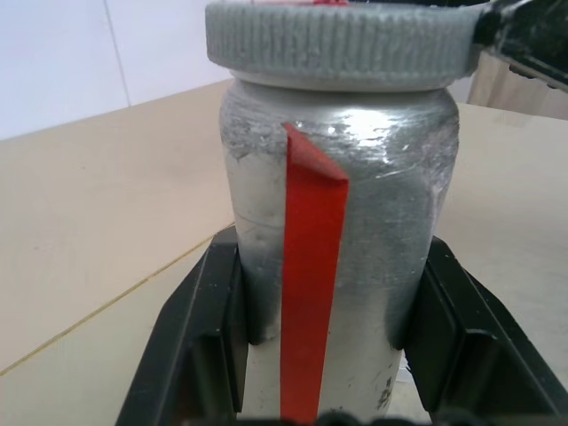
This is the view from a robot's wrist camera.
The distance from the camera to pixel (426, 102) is 5.7 centimeters.
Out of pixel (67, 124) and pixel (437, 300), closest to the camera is pixel (437, 300).
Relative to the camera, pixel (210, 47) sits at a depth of 6.0 centimeters.
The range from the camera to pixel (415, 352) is 7.6 centimeters.
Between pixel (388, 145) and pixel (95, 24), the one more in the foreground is pixel (388, 145).
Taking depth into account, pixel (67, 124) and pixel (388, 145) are 65.7 centimeters apart.
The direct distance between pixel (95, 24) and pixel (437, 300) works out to 63.4 centimeters.
